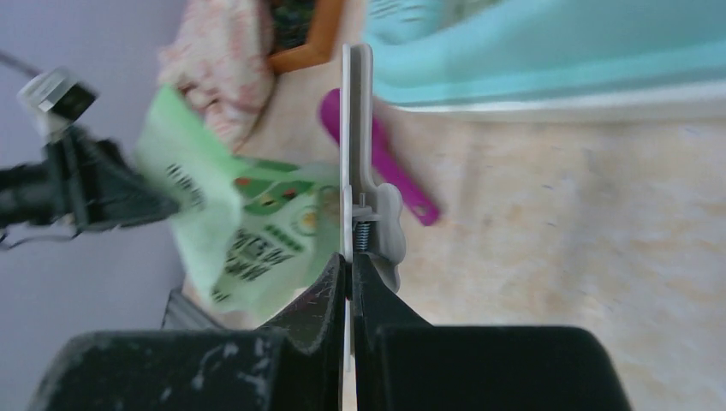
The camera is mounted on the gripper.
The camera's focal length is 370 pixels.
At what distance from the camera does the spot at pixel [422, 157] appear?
approximately 42.8 centimetres
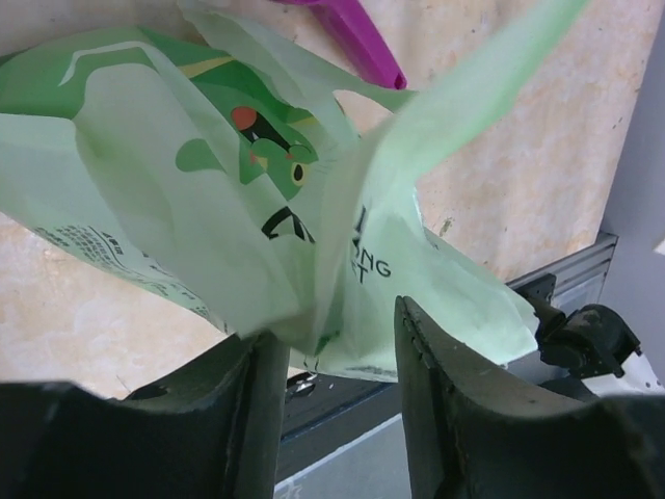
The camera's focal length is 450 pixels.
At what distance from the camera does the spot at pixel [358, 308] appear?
approximately 14.1 centimetres
